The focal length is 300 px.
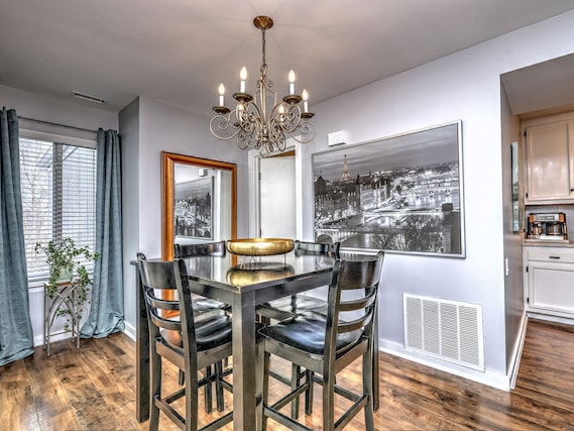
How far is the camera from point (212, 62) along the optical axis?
2.51m

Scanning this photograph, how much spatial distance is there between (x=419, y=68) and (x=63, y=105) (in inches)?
140

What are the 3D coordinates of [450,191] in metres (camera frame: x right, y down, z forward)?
(1.29, -0.19, 2.36)

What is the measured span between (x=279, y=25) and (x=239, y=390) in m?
2.15

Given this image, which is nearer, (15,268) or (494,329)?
(494,329)

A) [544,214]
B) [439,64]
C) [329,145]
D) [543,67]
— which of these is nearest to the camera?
[543,67]

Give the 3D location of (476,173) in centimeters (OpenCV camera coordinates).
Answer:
(143, -32, 225)

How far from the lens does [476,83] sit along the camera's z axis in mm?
2255

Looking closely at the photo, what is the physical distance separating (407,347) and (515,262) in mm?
1338

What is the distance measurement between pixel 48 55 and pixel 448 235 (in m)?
3.44

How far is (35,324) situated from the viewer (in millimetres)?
3087

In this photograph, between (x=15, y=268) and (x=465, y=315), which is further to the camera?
(x=15, y=268)

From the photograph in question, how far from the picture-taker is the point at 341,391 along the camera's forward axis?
5.68 feet

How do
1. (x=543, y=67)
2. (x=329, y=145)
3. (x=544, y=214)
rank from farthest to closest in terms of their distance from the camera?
(x=544, y=214), (x=329, y=145), (x=543, y=67)

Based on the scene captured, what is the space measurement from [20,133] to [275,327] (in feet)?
10.5

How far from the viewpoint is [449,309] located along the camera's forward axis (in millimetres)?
2372

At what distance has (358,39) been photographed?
219cm

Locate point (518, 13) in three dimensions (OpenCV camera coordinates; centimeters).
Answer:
(147, -128, 189)

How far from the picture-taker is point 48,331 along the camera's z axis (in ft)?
9.57

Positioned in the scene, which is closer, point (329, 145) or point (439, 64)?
point (439, 64)

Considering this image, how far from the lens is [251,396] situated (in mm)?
1363

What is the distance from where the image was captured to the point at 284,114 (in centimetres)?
202

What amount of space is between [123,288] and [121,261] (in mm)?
302
